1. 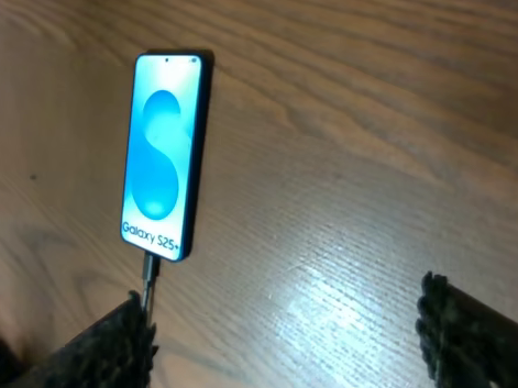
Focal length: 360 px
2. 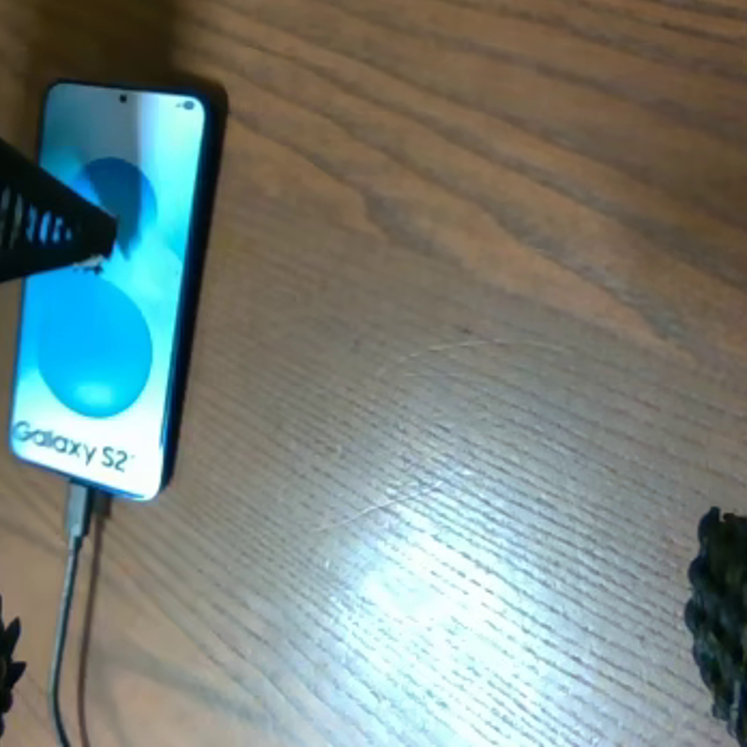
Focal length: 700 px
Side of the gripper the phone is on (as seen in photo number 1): left
